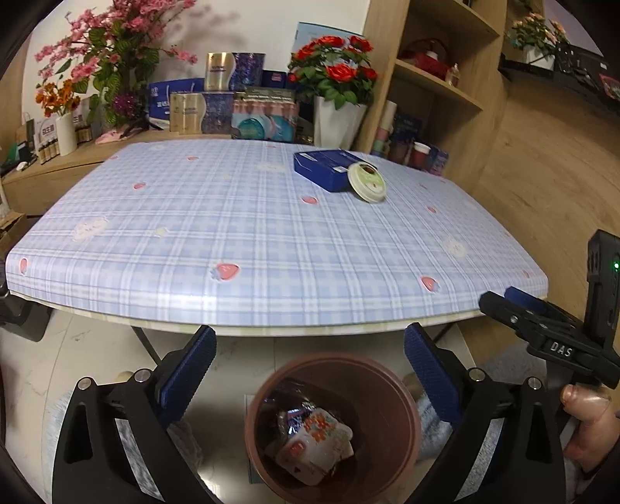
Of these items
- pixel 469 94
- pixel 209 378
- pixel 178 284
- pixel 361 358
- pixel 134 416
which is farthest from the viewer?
pixel 469 94

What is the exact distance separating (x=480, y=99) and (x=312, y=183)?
809 millimetres

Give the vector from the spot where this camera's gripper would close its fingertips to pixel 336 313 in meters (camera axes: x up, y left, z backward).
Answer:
(-0.023, -0.030, -0.113)

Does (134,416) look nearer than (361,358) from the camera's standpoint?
Yes

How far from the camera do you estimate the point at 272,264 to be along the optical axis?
0.263 metres

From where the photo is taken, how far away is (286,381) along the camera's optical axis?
0.361 metres

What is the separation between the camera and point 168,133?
0.733 metres

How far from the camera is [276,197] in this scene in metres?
0.385

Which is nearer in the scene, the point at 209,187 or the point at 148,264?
the point at 148,264

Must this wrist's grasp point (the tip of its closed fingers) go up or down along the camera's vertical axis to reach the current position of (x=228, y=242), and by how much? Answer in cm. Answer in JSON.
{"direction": "up", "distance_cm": 5.3}

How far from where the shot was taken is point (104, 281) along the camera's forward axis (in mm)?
196

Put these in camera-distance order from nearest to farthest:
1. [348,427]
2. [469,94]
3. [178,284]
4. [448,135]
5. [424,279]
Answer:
1. [178,284]
2. [424,279]
3. [348,427]
4. [469,94]
5. [448,135]

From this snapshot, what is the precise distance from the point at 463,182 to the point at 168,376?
3.492ft

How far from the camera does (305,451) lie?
35.4 cm

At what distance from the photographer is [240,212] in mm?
332

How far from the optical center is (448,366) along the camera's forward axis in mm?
71

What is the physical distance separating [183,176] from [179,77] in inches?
30.87

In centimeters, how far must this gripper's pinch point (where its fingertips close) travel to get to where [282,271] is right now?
13.1

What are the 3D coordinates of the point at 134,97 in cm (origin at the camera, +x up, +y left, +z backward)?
(67.5, 73.1, -62.5)

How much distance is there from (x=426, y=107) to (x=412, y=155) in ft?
1.263

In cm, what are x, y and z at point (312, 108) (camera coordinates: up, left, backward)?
(56.3, -1.4, -77.8)

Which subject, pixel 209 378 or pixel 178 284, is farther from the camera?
pixel 209 378

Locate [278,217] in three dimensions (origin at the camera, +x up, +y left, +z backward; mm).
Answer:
(57, 42, -338)

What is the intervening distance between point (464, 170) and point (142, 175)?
1051 millimetres

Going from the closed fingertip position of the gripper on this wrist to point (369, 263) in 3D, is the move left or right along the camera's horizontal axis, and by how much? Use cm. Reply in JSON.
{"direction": "right", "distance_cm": 7.9}

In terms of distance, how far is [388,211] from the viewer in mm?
429

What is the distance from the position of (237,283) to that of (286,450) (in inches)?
14.20
